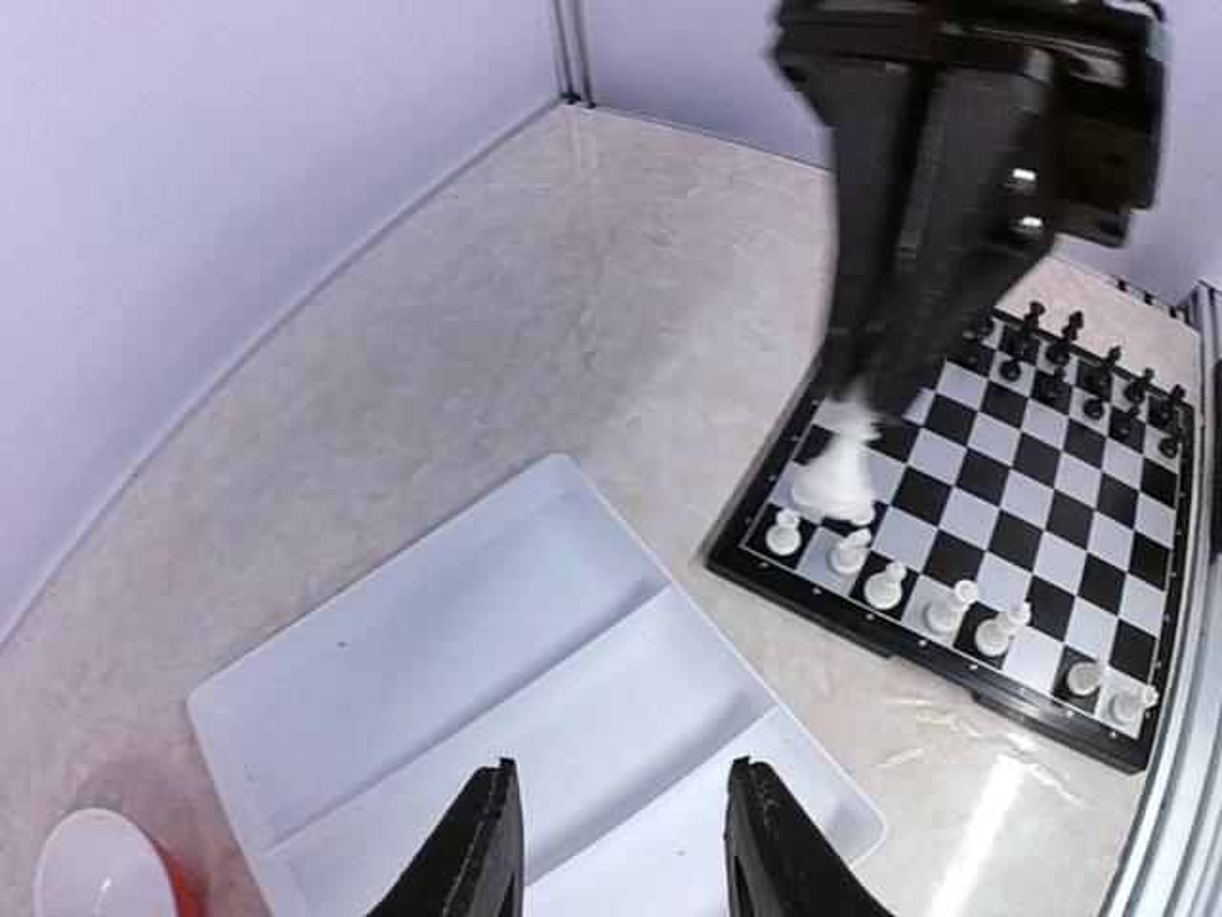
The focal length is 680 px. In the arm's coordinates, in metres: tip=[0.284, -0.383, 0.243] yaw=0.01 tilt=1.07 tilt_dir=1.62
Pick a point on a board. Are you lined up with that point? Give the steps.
Board: at (1007, 491)
Spot straight below the gripper: (661, 847)
Gap right in the image ≈ 0.220 m
Gap up in the image ≈ 0.173 m
Image right, in the arm's axes = (cos(yaw), sin(yaw)) = (cos(0.01), sin(0.01)) = (1.000, 0.010)
Image up, in the arm's axes = (-sin(yaw), cos(yaw)) = (-0.010, 1.000)
Move = gap right × image right + gap up × image up = 0.220 × (1.000, 0.010) + 0.173 × (-0.010, 1.000) = (0.218, 0.175) m
New position = tip + move = (0.284, -0.383) + (0.218, 0.175) = (0.502, -0.208) m
Length of the move = √(0.218² + 0.175²) = 0.280 m
Lined up (within 0.02 m)? 0.280 ≥ 0.02, so no
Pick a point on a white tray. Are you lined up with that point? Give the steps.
White tray: at (524, 635)
Spot straight below the gripper: (661, 847)
Gap right in the image ≈ -0.069 m
Gap up in the image ≈ 0.116 m
Image right, in the arm's axes = (cos(yaw), sin(yaw)) = (cos(0.01), sin(0.01)) = (1.000, 0.010)
Image up, in the arm's axes = (-sin(yaw), cos(yaw)) = (-0.010, 1.000)
Move = gap right × image right + gap up × image up = -0.069 × (1.000, 0.010) + 0.116 × (-0.010, 1.000) = (-0.070, 0.115) m
New position = tip + move = (0.284, -0.383) + (-0.070, 0.115) = (0.214, -0.268) m
Length of the move = √((-0.070)² + 0.115²) = 0.135 m
Lined up (within 0.02 m)? 0.135 ≥ 0.02, so no
